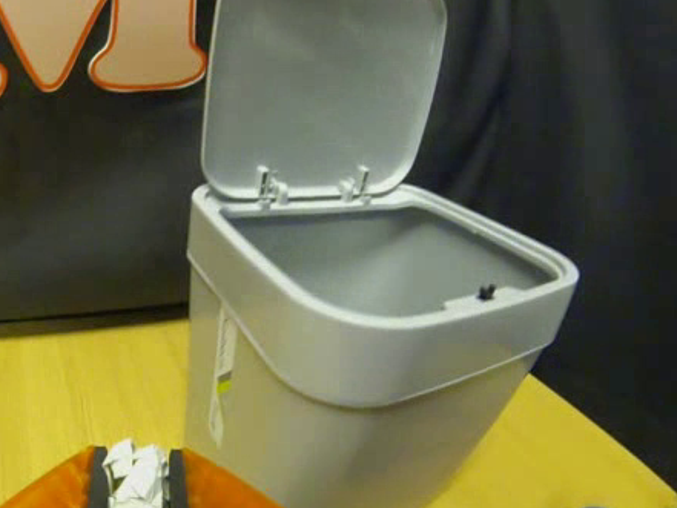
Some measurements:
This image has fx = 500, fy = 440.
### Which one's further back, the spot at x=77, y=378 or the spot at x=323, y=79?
The spot at x=77, y=378 is the more distant one.

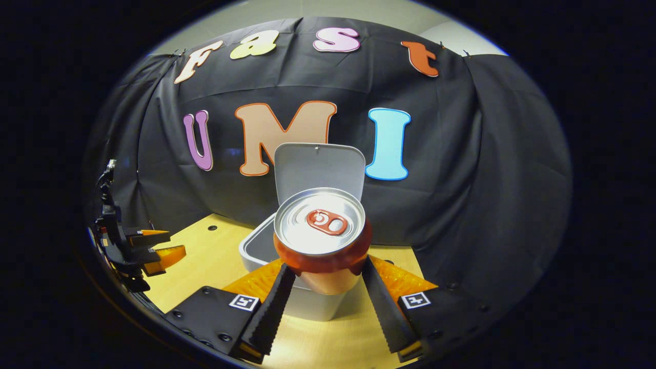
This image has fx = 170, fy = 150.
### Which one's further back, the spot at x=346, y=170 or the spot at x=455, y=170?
The spot at x=455, y=170 is the more distant one.

